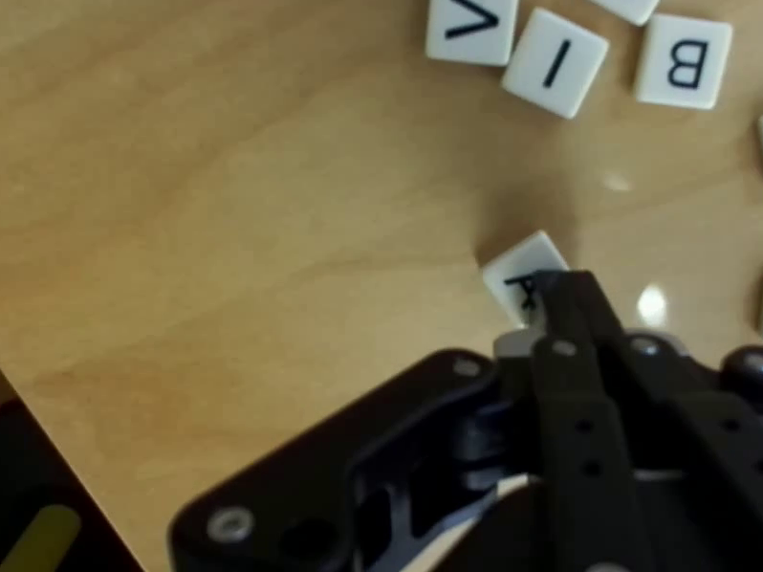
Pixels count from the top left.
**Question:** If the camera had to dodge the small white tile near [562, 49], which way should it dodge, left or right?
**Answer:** left

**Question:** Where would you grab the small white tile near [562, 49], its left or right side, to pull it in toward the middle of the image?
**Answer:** left

